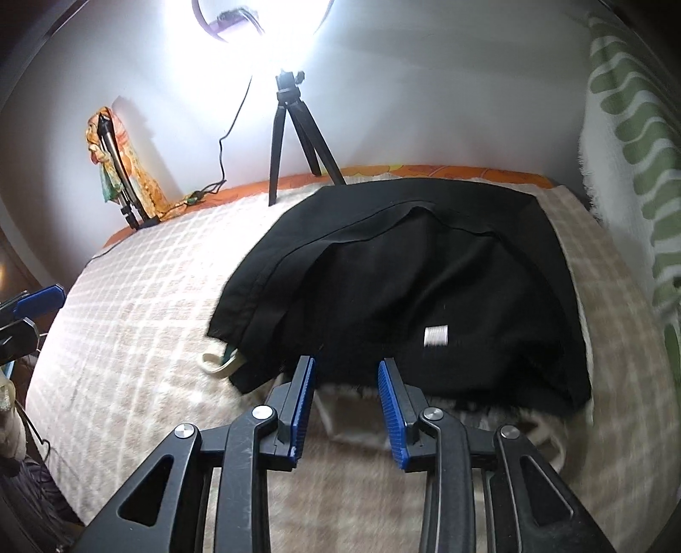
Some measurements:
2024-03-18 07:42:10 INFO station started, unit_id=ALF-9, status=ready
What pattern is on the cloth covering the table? Pale beige and white checks
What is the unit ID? The unit ID is ALF-9.
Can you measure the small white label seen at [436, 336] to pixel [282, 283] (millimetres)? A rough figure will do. 90 millimetres
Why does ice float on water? Ice floats because it is less dense than liquid water.
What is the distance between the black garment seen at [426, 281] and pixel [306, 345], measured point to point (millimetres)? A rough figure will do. 77 millimetres
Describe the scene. A black piece of fabric lies bunched on a surface covered with a checked cloth, with a two-jawed gripper reaching toward it. Behind it, a bright ring light stands on a black tripod against a pale wall. A green and white patterned cloth hangs on the right, and a colorful orange cloth is draped over a stand on the left.
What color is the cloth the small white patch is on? Black
